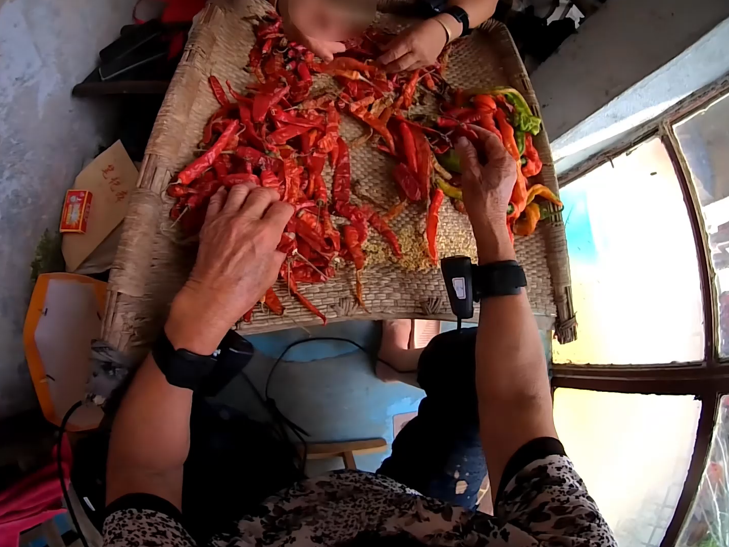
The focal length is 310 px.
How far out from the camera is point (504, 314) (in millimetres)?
306

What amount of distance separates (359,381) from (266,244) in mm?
590

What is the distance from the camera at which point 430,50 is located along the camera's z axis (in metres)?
0.405

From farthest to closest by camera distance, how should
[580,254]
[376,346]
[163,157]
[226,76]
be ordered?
[580,254], [376,346], [226,76], [163,157]

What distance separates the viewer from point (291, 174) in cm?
32.8

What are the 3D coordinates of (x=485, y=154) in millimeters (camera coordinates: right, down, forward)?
(145, -142, 338)

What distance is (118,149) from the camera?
19.36 inches

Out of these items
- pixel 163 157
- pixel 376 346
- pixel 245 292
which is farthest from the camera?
pixel 376 346

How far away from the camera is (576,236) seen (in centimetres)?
87.2

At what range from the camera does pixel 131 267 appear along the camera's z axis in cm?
23.8

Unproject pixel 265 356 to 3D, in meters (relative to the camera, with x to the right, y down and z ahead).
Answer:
(-0.222, 0.187, 0.664)

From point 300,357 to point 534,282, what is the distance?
0.536m

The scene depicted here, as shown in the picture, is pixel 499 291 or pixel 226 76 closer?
pixel 499 291

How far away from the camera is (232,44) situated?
0.354 m

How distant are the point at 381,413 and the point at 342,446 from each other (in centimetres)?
13.7

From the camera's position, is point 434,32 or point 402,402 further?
point 402,402

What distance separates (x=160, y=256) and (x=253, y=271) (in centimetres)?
13.0

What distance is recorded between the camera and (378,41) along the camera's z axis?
45.4cm

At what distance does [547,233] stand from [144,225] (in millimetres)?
568

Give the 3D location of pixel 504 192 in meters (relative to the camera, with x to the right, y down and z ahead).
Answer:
(0.153, -0.088, 0.311)

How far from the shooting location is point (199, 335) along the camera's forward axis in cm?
21.9

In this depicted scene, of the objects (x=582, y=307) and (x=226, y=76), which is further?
(x=582, y=307)

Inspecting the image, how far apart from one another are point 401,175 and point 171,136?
301mm
